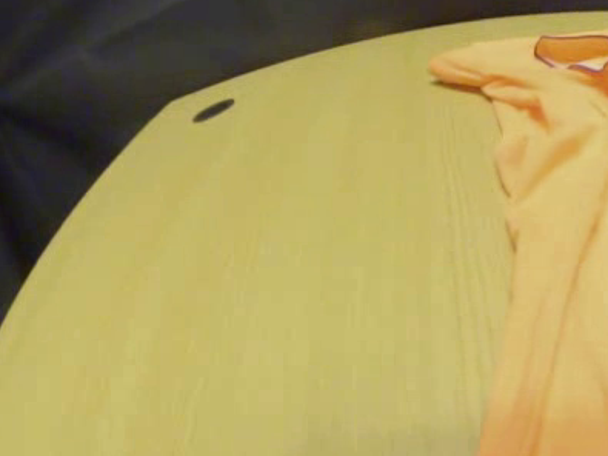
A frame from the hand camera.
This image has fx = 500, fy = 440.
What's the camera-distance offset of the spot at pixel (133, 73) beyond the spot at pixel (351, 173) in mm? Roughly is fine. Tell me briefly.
468 mm, approximately.
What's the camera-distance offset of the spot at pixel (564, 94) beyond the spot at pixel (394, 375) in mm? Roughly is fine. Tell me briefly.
119 mm, approximately.
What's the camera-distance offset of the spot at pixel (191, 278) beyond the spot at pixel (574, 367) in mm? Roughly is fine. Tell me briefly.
168 mm, approximately.
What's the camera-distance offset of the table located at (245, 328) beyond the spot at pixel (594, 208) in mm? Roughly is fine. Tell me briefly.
45 mm, approximately.
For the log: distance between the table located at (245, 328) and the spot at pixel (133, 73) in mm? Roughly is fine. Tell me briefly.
approx 739 mm
